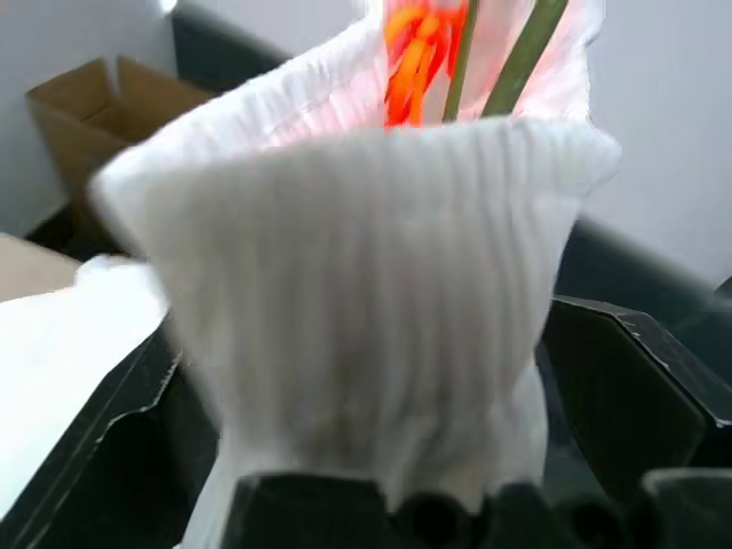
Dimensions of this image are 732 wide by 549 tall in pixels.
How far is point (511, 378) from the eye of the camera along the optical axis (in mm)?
64

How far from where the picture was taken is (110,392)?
6.3 cm

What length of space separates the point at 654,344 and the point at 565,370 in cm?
1.8

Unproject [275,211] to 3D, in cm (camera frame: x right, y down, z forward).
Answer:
(-1.1, -0.8, 6.0)

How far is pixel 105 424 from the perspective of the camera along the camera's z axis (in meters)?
0.059

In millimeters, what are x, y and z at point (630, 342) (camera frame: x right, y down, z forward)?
(41, 11, 68)

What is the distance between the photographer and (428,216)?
59 mm

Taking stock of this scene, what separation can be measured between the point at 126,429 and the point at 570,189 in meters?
0.069

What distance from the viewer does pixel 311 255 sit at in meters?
0.060

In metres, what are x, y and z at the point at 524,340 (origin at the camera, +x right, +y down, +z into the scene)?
(0.023, 0.009, 0.064)

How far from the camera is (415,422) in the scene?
0.063 meters

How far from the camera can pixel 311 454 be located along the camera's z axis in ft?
0.204

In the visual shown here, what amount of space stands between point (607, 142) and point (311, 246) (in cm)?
4.4

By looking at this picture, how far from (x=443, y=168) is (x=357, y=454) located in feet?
0.132

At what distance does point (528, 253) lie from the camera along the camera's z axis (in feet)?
0.201

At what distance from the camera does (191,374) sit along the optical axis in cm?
6.5

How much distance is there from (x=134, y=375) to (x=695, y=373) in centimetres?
8.0
